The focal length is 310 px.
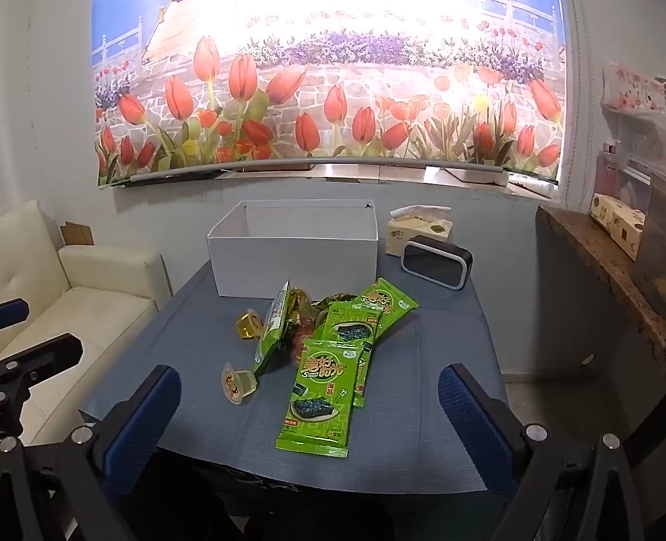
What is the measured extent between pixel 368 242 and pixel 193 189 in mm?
664

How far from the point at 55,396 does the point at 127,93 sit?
927 millimetres

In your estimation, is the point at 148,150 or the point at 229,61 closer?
the point at 229,61

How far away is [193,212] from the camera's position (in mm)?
916

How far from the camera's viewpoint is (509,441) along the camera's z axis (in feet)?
0.213

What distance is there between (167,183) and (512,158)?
1055mm

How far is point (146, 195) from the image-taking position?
0.912 meters

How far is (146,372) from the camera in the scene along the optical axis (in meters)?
0.381

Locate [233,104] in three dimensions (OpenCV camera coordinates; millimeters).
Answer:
(-252, -441, 703)

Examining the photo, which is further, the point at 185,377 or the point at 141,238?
the point at 141,238

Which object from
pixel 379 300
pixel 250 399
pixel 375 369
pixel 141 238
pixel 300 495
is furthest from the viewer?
pixel 141 238

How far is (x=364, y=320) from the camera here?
0.425 meters

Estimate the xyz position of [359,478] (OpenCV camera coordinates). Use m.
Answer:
(0.032, 0.217, 0.271)

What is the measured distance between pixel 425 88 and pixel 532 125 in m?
0.333

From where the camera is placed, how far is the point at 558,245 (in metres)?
0.767

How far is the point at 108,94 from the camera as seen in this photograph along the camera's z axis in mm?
680

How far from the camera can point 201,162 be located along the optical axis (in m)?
0.785

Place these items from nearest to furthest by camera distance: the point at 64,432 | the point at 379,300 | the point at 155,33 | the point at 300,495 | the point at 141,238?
the point at 300,495 < the point at 379,300 < the point at 64,432 < the point at 155,33 < the point at 141,238

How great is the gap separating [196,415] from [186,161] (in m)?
0.719

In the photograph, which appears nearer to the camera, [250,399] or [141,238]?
[250,399]

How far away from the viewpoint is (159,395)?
87 millimetres

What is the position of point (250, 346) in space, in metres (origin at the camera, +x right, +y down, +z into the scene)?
(-0.123, 0.114, 0.446)

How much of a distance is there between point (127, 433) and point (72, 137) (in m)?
1.356
